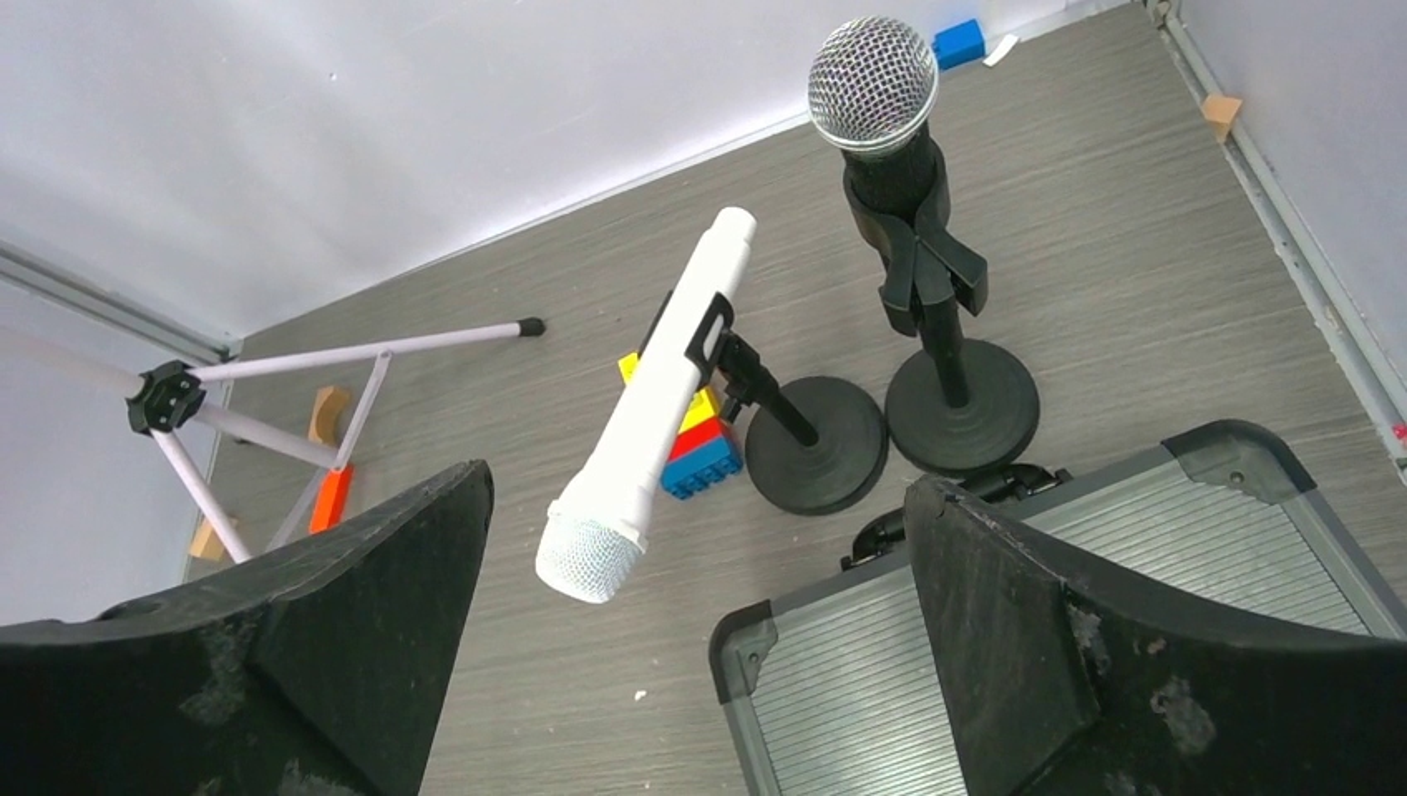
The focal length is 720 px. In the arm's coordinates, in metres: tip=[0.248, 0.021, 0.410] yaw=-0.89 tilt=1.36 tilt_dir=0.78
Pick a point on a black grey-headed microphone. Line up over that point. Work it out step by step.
Black grey-headed microphone: pixel (871, 90)
Where the gripper would land: (944, 665)
Gap right in the image ~ 0.038 m (measured in the arm's xy plane; from this camera angle, the point appears left of the landing spot)
Gap up in the image ~ 0.180 m
Image right, in the arm's axes = (cos(yaw), sin(yaw)) = (cos(-0.89), sin(-0.89)) = (0.629, -0.777)
Image up, in the arm's axes = (-sin(yaw), cos(yaw)) = (0.777, 0.629)
Move = gap right * image right + gap up * image up = 0.038 * (0.629, -0.777) + 0.180 * (0.777, 0.629) = (0.164, 0.084) m
New position = tip + move = (0.248, 0.021) + (0.164, 0.084) = (0.412, 0.105) m
Length of the move = sqrt(0.164**2 + 0.084**2) = 0.184 m
Lined up before moving (within 0.02 m)? 0.184 >= 0.02, so no
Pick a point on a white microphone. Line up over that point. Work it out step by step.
White microphone: pixel (598, 514)
Where the gripper would land: (944, 665)
Gap right in the image ~ -0.110 m
Gap up in the image ~ 0.044 m
Image right, in the arm's axes = (cos(yaw), sin(yaw)) = (cos(-0.89), sin(-0.89)) = (0.629, -0.777)
Image up, in the arm's axes = (-sin(yaw), cos(yaw)) = (0.777, 0.629)
Move = gap right * image right + gap up * image up = -0.110 * (0.629, -0.777) + 0.044 * (0.777, 0.629) = (-0.035, 0.113) m
New position = tip + move = (0.248, 0.021) + (-0.035, 0.113) = (0.213, 0.134) m
Length of the move = sqrt((-0.035)**2 + 0.113**2) = 0.118 m
Lined up before moving (within 0.02 m)? 0.118 >= 0.02, so no
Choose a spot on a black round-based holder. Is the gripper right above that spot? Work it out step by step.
Black round-based holder: pixel (959, 402)
Where the gripper would land: (944, 665)
Gap right in the image ~ 0.039 m
Gap up in the image ~ 0.175 m
Image right, in the arm's axes = (cos(yaw), sin(yaw)) = (cos(-0.89), sin(-0.89)) = (0.629, -0.777)
Image up, in the arm's axes = (-sin(yaw), cos(yaw)) = (0.777, 0.629)
Move = gap right * image right + gap up * image up = 0.039 * (0.629, -0.777) + 0.175 * (0.777, 0.629) = (0.161, 0.080) m
New position = tip + move = (0.248, 0.021) + (0.161, 0.080) = (0.409, 0.101) m
Length of the move = sqrt(0.161**2 + 0.080**2) = 0.180 m
Lined up (within 0.02 m)? 0.180 >= 0.02, so no
